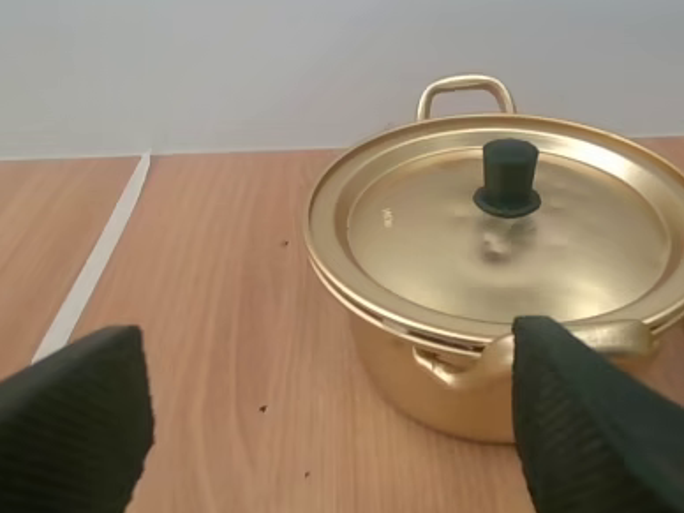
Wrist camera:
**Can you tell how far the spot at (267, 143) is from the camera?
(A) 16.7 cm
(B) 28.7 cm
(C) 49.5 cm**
(C) 49.5 cm

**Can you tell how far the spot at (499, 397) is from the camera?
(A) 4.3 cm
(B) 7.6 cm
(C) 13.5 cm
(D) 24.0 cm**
(D) 24.0 cm

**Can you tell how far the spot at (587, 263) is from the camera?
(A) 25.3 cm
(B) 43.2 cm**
(A) 25.3 cm

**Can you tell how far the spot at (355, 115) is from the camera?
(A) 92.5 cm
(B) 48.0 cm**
(B) 48.0 cm

